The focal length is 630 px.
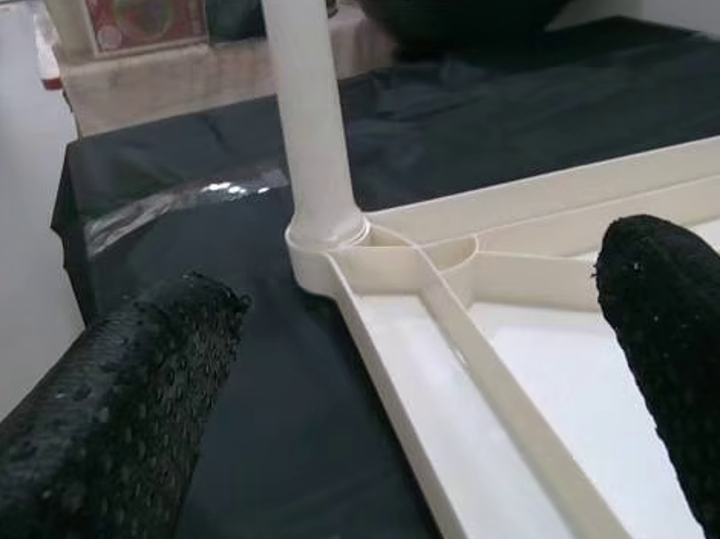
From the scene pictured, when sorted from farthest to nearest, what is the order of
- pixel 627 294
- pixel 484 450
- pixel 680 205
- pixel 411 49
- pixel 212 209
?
pixel 411 49, pixel 212 209, pixel 680 205, pixel 484 450, pixel 627 294

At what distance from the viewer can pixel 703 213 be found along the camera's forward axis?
1.339 feet

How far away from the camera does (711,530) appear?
0.074 meters

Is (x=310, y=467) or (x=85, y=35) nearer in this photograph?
(x=310, y=467)

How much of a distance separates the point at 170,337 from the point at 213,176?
51.9cm

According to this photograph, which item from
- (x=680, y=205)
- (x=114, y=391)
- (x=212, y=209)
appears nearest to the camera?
(x=114, y=391)

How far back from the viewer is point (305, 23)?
308 mm

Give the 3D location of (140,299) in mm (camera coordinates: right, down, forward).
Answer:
(-29, 4, 85)

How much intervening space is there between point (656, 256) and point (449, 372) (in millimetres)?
224

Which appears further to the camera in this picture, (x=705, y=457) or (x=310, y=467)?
(x=310, y=467)

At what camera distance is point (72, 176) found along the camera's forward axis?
2.018 feet

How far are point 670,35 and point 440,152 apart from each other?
1.531 ft

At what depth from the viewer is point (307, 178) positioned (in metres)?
0.347

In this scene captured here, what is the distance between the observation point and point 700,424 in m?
0.075

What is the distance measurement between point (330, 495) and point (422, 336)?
92mm

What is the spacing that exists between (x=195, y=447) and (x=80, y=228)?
1.610ft

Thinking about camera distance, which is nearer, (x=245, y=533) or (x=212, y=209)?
(x=245, y=533)

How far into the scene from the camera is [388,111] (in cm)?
67.7

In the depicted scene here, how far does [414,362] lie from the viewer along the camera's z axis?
31.2cm

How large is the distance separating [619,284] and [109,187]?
1.847 ft

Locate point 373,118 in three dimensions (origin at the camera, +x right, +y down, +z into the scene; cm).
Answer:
(1.5, -16.2, 66.4)

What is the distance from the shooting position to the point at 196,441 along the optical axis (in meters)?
0.087

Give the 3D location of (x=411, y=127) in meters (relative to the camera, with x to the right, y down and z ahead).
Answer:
(0.053, -0.144, 0.627)
